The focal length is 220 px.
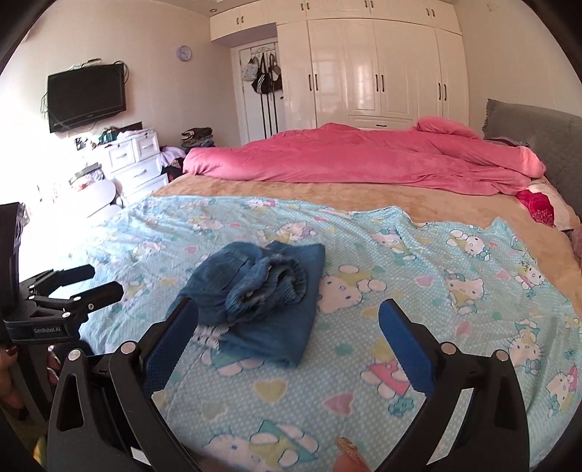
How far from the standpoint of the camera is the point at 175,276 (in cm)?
39.2

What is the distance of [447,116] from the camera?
1874 millimetres

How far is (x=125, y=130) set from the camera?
127.4cm

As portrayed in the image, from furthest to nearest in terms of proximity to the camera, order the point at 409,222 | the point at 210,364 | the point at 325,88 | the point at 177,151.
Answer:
the point at 325,88
the point at 177,151
the point at 409,222
the point at 210,364

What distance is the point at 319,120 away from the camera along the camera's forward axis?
2.46 m

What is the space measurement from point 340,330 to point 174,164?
1.94 meters

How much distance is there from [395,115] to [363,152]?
6.666 feet

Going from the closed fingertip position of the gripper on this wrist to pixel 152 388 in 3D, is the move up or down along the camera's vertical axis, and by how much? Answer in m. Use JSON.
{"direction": "down", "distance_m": 0.018}

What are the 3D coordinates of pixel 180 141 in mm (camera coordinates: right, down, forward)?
(-1258, -1132, 2191)

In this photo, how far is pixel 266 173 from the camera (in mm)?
830

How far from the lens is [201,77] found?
220.5cm

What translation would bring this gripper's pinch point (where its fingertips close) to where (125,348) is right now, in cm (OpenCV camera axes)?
(-6.2, 0.4, -7.0)

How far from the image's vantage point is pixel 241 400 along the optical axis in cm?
19.5

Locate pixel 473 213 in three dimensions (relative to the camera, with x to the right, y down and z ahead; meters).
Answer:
(0.591, -0.083, 0.532)

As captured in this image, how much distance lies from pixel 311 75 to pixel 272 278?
2.75 meters

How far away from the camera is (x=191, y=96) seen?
7.063ft

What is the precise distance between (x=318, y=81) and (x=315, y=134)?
175.3cm

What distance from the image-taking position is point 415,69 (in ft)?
5.63

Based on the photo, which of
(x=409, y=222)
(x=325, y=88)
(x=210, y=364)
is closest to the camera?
(x=210, y=364)

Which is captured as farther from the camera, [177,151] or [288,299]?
[177,151]

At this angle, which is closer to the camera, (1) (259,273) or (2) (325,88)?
(1) (259,273)

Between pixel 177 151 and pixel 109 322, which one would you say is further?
pixel 177 151

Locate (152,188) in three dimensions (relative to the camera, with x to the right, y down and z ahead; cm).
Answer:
(-112.1, -41.6, 156.5)

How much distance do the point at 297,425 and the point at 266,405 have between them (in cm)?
4.1

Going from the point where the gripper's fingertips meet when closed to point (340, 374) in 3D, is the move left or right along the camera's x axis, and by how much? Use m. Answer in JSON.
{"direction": "right", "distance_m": 0.056}

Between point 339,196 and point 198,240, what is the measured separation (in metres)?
0.42

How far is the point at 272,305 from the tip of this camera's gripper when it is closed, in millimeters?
163
